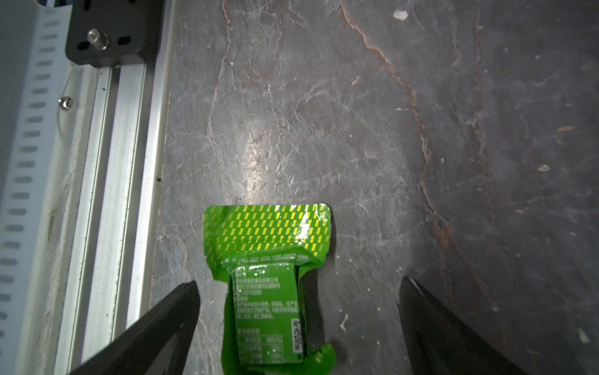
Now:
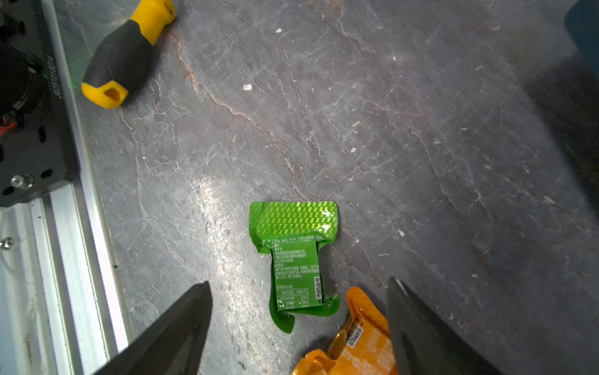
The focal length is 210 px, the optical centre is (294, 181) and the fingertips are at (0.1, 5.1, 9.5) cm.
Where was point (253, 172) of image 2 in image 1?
[366, 137]
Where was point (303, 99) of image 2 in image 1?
[483, 60]
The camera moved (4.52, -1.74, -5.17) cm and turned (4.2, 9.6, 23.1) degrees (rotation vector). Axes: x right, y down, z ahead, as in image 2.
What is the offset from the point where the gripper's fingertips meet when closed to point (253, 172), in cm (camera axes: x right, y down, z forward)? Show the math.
In image 1: (366, 137)
Lens distortion: small
Without the rotation = (366, 137) rotated by (-4.2, -9.6, -23.1) degrees = (310, 137)
Parallax in x = 310 - 253 = 57 px
Pixels from centre = 310 - 294 = 16 px
Depth = (focal length × move right - pixels from centre × move ahead) / parallax = (210 × 4.52 - 16 × (-5.17)) / 57 = (949.2 - (-82.72)) / 57 = 1031.92 / 57 = 18.1 cm
Right of the camera = (x - centre x) × depth / focal length = (253 - 294) × 18.1 / 210 = -3.5 cm
Down from the camera = (y - centre y) × depth / focal length = (172 - 181) × 18.1 / 210 = -0.8 cm
From the fingertips = (right, down, depth) - fingertips = (-3.5, -0.8, 18.1) - (0.1, 5.1, 9.5) = (-3.6, -5.9, 8.6) cm
If I closed now, would that point be between the fingertips? no
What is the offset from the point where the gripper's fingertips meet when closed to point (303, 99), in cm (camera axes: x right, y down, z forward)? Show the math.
In image 1: (483, 60)
Lens distortion: small
Without the rotation = (483, 60) rotated by (-4.2, -9.6, -23.1) degrees = (373, 42)
Parallax in x = 373 - 303 = 70 px
Pixels from centre = 373 - 294 = 79 px
Depth = (focal length × move right - pixels from centre × move ahead) / parallax = (210 × 4.52 - 79 × (-5.17)) / 70 = (949.2 - (-408.43)) / 70 = 1357.63 / 70 = 19.4 cm
Right of the camera ≈ 0.8 cm
Down from the camera ≈ -7.0 cm
From the fingertips = (right, down, depth) - fingertips = (0.8, -7.0, 19.4) - (0.1, 5.1, 9.5) = (0.7, -12.1, 9.9) cm
If I closed now, would that point be between the fingertips? no
